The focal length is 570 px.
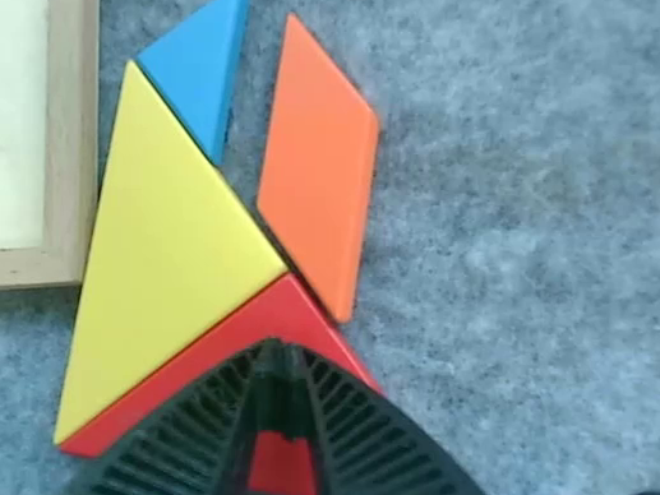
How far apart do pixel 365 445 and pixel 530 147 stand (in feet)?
0.257

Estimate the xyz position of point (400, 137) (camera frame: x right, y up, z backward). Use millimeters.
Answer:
(17, 26, -137)

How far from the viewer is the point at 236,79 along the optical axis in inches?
5.71

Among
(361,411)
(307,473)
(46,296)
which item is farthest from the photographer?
(46,296)

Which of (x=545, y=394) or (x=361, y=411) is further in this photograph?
(x=545, y=394)

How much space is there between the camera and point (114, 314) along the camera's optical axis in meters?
0.134

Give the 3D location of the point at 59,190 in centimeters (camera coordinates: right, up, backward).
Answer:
(-6.6, 1.4, -14.1)

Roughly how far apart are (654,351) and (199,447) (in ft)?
0.316

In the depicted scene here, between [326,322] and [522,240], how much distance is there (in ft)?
0.157

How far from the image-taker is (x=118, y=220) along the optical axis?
13.7 cm

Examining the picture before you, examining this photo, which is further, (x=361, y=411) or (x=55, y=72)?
(x=55, y=72)

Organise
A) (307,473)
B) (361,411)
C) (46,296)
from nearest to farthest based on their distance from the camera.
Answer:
1. (361,411)
2. (307,473)
3. (46,296)

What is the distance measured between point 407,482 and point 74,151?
0.360ft

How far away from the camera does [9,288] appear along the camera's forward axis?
14.6 centimetres

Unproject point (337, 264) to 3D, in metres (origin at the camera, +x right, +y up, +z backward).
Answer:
(0.002, -0.004, -0.128)

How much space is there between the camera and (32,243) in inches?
5.67

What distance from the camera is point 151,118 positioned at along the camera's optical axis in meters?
0.139

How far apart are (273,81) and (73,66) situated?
0.050m

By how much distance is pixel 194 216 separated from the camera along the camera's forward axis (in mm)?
134

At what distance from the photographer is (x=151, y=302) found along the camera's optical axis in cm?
13.3

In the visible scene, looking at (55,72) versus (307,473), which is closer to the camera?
(307,473)

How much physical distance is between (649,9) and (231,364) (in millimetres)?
121

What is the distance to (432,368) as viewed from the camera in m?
0.130
